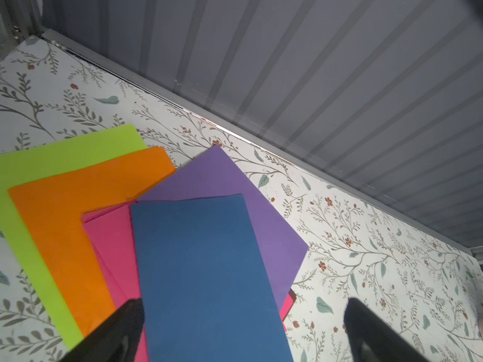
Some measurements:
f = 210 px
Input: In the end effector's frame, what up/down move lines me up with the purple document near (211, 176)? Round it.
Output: Move the gripper 0.04 metres down.
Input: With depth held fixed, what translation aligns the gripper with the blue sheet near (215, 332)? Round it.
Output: Correction is 0.03 metres left and 0.14 metres down.
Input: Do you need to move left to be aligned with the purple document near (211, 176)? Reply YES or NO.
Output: YES
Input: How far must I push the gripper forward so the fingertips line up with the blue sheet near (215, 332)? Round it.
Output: Approximately 0.07 metres.
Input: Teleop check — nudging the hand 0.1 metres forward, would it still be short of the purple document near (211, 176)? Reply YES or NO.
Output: YES
